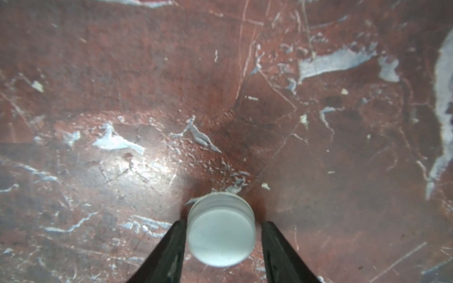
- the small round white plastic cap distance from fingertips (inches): 0.5
